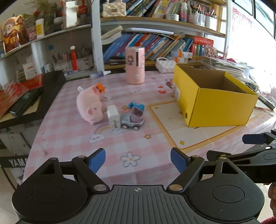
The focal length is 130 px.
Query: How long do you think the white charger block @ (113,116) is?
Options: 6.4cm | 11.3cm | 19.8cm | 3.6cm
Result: 6.4cm
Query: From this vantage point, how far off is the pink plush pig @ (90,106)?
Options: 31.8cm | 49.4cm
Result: 31.8cm
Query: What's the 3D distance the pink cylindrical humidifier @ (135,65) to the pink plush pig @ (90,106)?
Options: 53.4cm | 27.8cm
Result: 27.8cm
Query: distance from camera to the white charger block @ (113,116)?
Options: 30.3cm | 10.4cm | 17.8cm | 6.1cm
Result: 30.3cm
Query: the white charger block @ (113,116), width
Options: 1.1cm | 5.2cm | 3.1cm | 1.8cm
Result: 3.1cm
